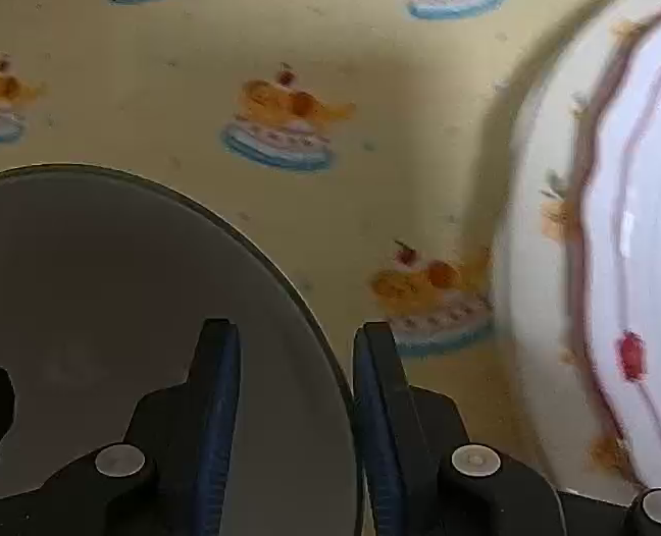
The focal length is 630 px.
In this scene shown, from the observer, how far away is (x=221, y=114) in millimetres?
208

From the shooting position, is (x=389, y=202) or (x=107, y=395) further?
(x=389, y=202)

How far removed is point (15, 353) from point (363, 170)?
0.120m

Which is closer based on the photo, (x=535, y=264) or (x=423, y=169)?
(x=535, y=264)

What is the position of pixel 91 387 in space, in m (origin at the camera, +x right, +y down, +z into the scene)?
(-0.058, 0.031, 0.144)

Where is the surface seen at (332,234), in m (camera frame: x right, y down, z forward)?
(0.000, -0.010, 0.199)

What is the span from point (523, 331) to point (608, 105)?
6.3cm

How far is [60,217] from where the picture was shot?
0.129m

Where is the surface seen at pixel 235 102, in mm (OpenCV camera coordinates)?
(-33, -56, 209)

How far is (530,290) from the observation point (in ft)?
0.497

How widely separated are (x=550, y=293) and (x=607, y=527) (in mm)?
80

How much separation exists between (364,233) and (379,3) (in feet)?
0.282

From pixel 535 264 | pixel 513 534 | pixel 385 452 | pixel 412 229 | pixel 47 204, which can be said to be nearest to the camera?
pixel 513 534

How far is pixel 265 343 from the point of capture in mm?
129

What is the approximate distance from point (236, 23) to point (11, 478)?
0.169 metres

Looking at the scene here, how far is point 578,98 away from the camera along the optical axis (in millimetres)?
160

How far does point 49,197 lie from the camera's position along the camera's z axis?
0.127 metres

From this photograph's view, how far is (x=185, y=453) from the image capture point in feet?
0.280

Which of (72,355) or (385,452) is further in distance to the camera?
(72,355)

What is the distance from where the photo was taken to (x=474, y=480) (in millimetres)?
79

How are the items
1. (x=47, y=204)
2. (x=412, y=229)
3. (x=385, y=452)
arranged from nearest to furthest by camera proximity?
1. (x=385, y=452)
2. (x=47, y=204)
3. (x=412, y=229)

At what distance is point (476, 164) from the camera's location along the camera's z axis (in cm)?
20.1
